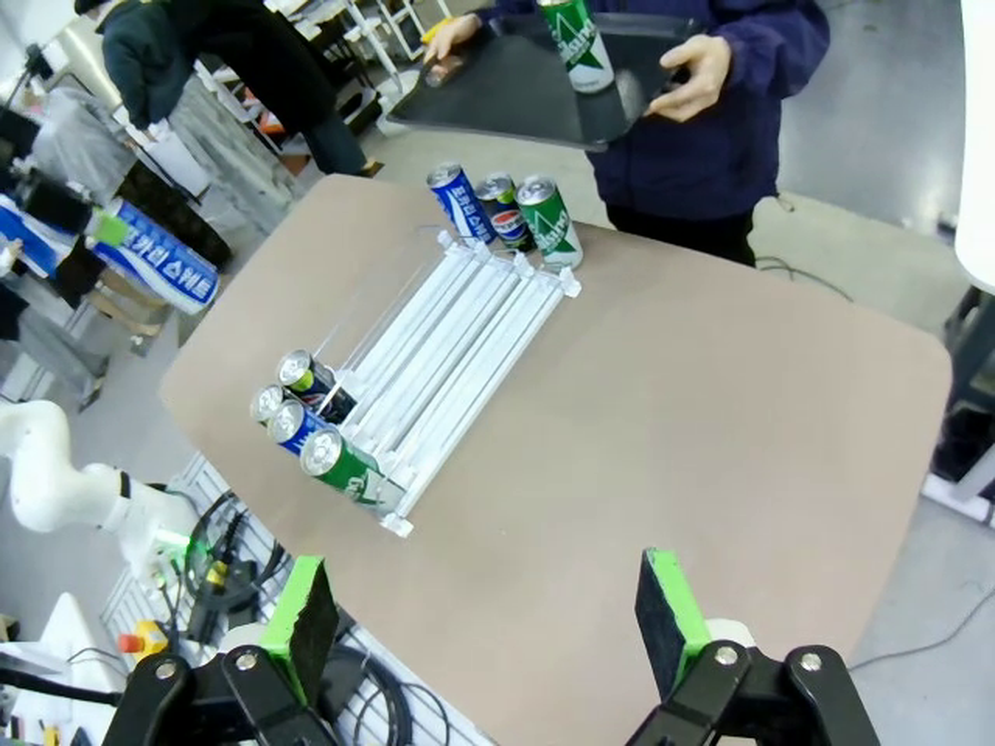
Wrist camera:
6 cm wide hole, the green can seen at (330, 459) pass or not Yes
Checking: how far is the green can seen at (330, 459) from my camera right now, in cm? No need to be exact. 54 cm
